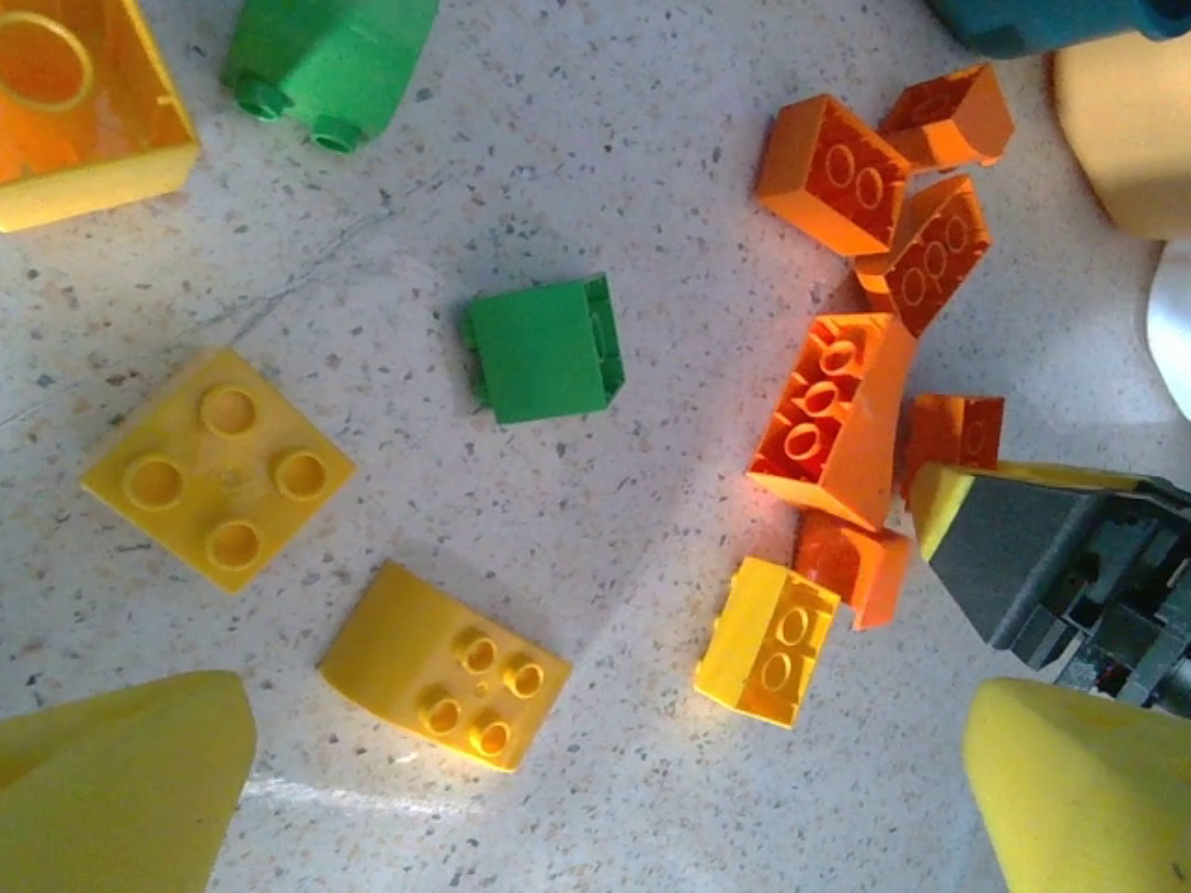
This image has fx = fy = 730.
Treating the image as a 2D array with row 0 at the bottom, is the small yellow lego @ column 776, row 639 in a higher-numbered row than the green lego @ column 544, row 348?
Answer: no
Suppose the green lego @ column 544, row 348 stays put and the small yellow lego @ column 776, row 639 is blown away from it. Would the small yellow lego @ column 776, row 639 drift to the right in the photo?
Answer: yes
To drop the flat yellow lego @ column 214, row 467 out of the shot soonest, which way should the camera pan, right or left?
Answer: right
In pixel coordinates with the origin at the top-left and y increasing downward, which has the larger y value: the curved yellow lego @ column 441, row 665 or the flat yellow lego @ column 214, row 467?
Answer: the curved yellow lego
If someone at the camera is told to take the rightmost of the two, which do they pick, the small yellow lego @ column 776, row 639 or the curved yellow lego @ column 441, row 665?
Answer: the small yellow lego
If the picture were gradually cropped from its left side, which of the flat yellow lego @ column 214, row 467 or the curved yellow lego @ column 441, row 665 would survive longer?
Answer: the curved yellow lego
